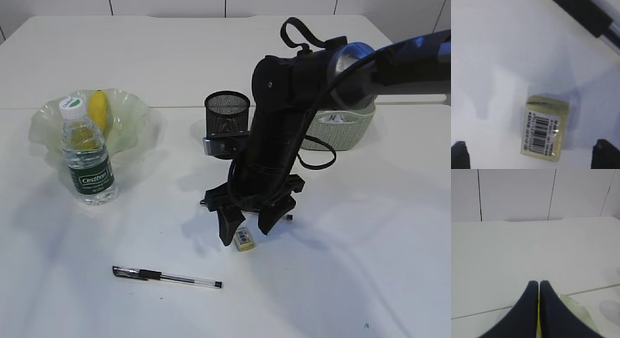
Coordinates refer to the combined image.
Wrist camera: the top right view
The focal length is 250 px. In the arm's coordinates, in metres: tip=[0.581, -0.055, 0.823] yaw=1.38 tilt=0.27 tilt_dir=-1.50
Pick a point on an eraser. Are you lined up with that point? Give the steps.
Eraser: at (545, 128)
Spot straight below the gripper: (534, 133)
Gap right in the picture ≈ 0.006 m
Gap up in the picture ≈ 0.003 m
Picture right, in the arm's axes = (cos(yaw), sin(yaw)) = (cos(1.38), sin(1.38)) = (0.190, 0.982)
Picture up, in the arm's axes = (-sin(yaw), cos(yaw)) = (-0.982, 0.190)
Move = gap right × picture right + gap up × picture up = 0.006 × (0.190, 0.982) + 0.003 × (-0.982, 0.190) = (-0.002, 0.006) m
Target = tip + move = (0.581, -0.055) + (-0.002, 0.006) = (0.579, -0.049) m
Length of the move = √((-0.002)² + 0.006²) = 0.006 m
Lined up (within 0.02 m)? 0.006 < 0.02, so yes
